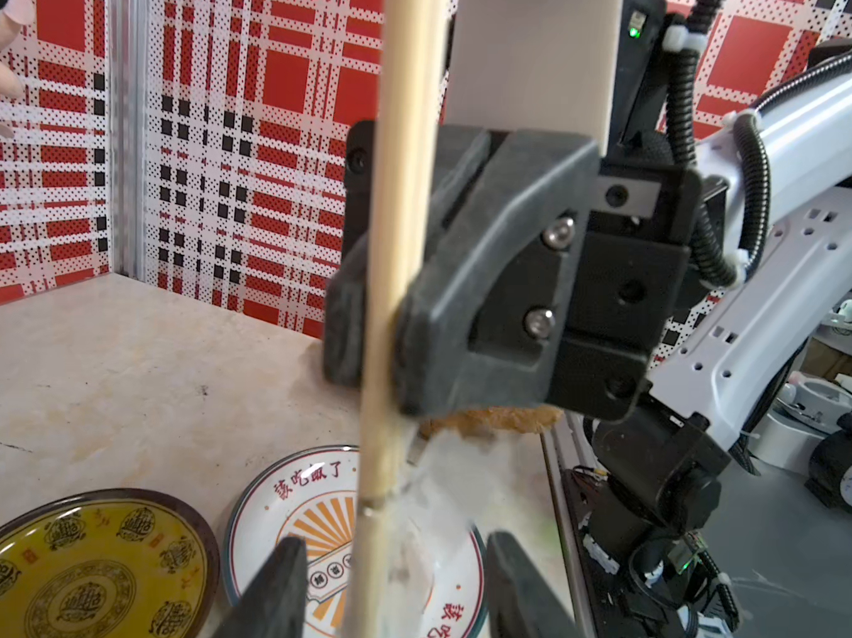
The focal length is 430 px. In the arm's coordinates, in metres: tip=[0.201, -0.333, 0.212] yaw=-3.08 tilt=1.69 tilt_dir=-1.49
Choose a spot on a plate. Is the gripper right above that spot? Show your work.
Plate: pixel (70, 606)
Spot straight below the gripper: below the image
Error right in the image: about -0.160 m
Error up in the image: about 0.113 m
Image right, in the arm's axes = (cos(yaw), sin(yaw)) = (cos(-3.08), sin(-3.08)) = (-0.998, -0.062)
Image up, in the arm's axes = (-sin(yaw), cos(yaw)) = (0.062, -0.998)
Move = error right * image right + error up * image up = -0.160 * (-0.998, -0.062) + 0.113 * (0.062, -0.998) = (0.167, -0.103) m
Goal = tip + move = (0.201, -0.333) + (0.167, -0.103) = (0.368, -0.436) m
Length of the move = sqrt(0.167^2 + (-0.103)^2) = 0.196 m
Lined up (within 0.02 m)? 0.196 >= 0.02, so no
